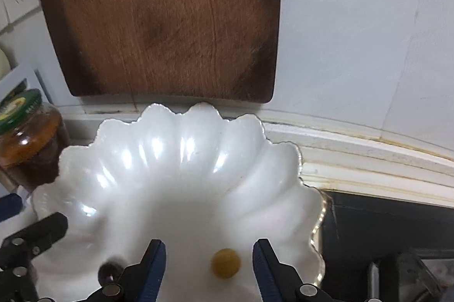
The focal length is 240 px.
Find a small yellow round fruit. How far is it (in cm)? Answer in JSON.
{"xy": [225, 262], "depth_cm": 20.0}
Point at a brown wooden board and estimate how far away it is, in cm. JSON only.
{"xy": [159, 0], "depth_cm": 16.8}
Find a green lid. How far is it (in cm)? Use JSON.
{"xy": [15, 113], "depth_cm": 18.7}
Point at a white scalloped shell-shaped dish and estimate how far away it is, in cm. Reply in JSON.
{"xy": [182, 162], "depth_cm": 29.2}
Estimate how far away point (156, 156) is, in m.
0.290
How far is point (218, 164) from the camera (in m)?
0.284
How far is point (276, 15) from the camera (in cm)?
15.7
